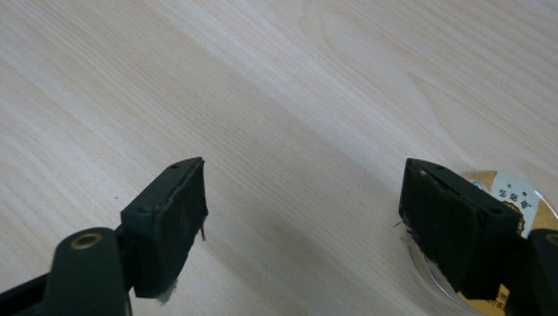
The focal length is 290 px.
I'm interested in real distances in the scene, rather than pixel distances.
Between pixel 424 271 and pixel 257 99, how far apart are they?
0.443 feet

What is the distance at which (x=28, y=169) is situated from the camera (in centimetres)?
15.5

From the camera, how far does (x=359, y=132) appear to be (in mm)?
171

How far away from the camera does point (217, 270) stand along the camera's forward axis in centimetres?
14.9

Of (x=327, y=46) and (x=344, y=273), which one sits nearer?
(x=344, y=273)

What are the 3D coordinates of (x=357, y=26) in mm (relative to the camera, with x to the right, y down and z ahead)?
(52, -86, 187)

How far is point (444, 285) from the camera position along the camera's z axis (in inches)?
6.02

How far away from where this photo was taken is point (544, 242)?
6.1 cm

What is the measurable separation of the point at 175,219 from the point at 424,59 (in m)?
0.182

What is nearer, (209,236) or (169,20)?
(209,236)

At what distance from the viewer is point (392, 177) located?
166 millimetres

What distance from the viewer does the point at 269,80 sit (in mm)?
175

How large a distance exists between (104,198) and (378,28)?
0.642ft

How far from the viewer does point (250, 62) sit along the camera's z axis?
0.177 metres

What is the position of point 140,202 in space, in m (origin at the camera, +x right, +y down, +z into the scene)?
(-0.033, 0.011, 0.069)

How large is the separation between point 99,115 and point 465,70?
0.228 meters

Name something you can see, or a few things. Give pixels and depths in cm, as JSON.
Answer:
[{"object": "small round gold-labelled disc", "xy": [520, 198], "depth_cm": 14.2}]

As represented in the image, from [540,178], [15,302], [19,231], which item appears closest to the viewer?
[15,302]
